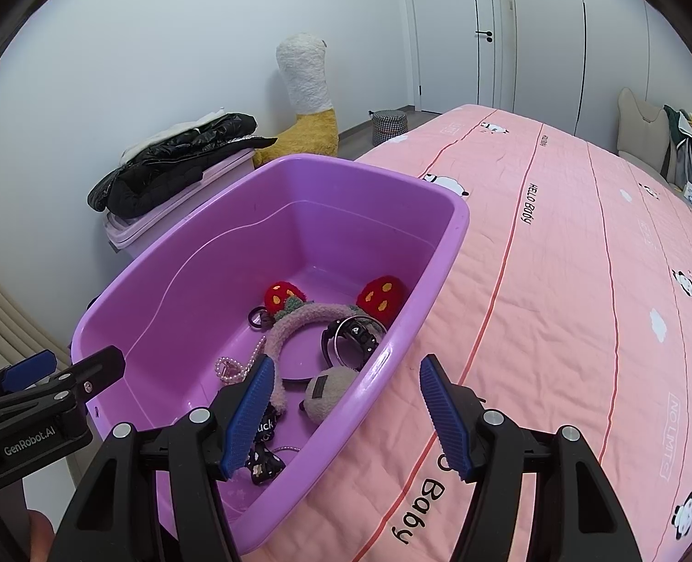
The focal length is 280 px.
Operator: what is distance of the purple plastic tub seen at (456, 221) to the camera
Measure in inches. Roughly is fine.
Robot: 9
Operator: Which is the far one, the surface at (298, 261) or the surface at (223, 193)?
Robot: surface at (298, 261)
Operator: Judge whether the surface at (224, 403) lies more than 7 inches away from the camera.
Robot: No.
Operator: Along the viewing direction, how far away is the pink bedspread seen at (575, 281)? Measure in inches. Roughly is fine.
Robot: 15
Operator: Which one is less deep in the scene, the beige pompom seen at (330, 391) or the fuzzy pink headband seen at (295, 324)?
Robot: beige pompom
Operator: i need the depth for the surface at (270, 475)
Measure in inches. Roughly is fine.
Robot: 9
